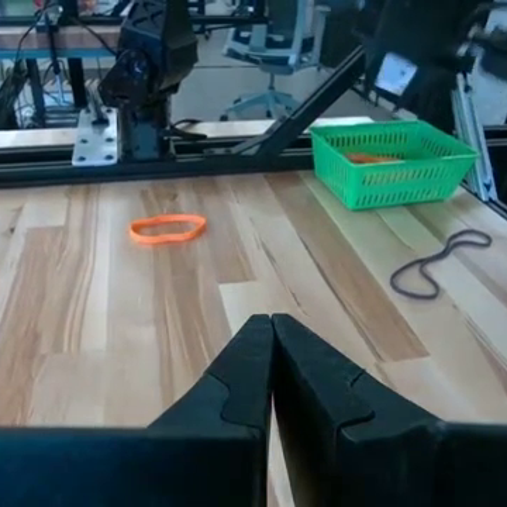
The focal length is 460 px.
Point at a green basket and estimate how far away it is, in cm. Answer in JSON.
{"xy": [421, 178], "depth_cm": 47.2}
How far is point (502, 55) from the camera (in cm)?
36.9
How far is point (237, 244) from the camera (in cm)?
42.2
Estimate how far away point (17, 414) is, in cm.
26.8
